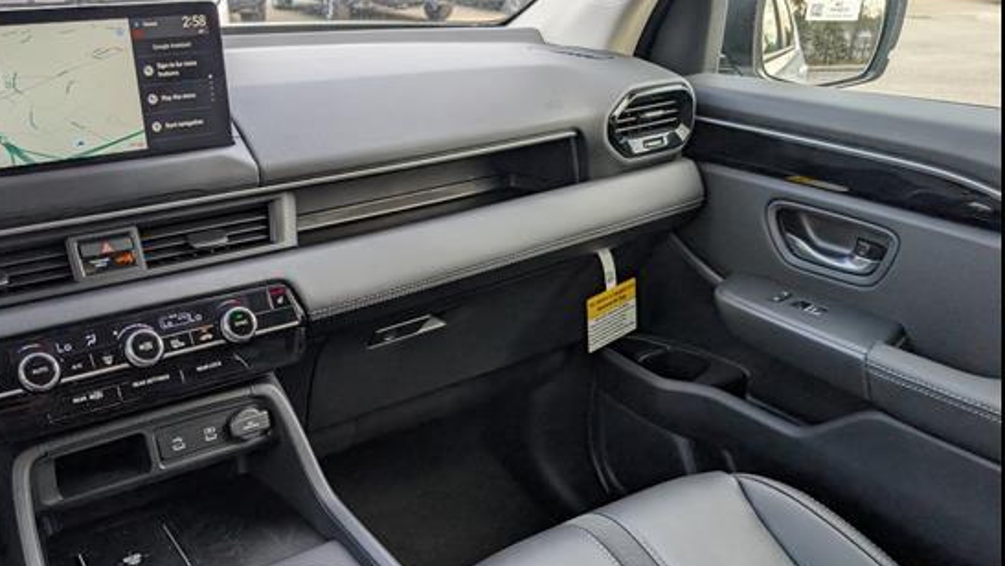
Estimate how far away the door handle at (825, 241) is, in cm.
96.6
